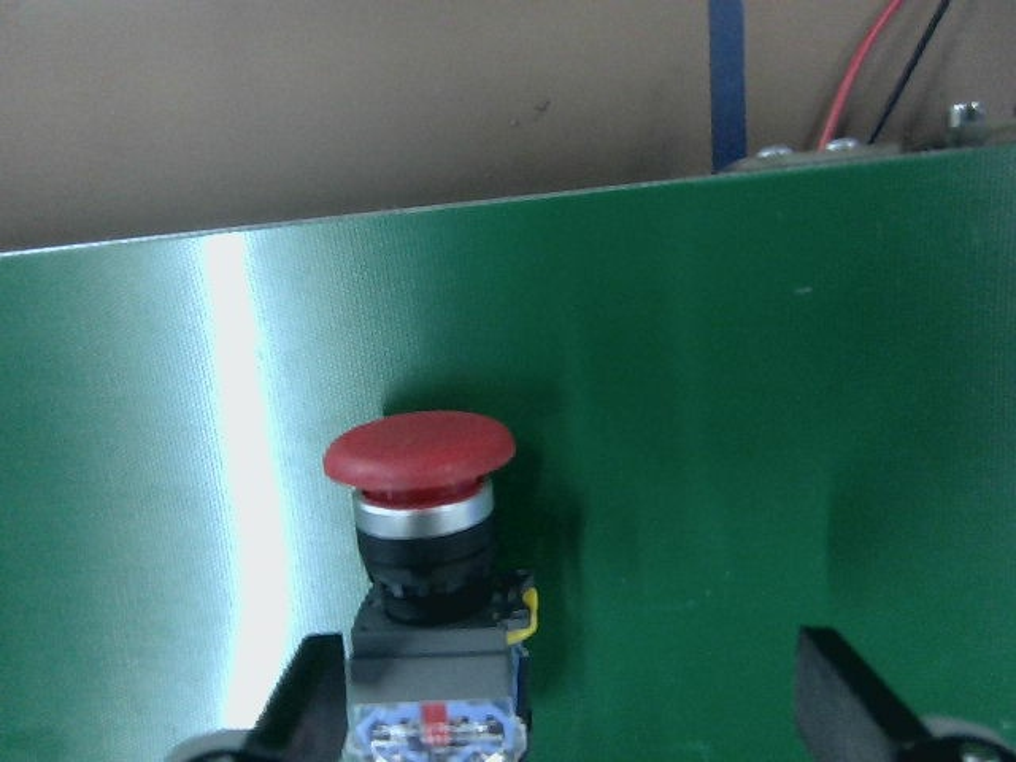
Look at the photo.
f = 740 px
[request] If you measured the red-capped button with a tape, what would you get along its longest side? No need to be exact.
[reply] It measures roughly 4 centimeters.
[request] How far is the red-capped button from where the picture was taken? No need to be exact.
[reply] Estimated at 14 centimeters.
